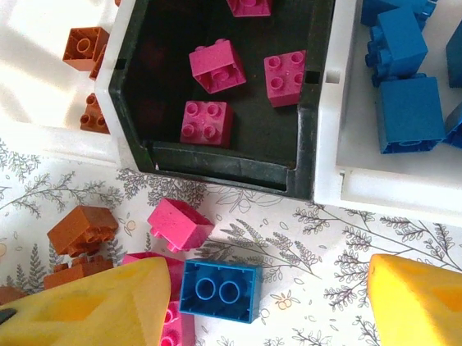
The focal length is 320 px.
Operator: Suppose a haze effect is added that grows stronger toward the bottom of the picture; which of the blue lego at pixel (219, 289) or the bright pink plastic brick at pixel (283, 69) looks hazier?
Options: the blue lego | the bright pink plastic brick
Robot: the blue lego
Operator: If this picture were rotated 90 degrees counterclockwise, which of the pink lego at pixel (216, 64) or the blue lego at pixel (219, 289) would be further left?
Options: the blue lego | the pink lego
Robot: the pink lego
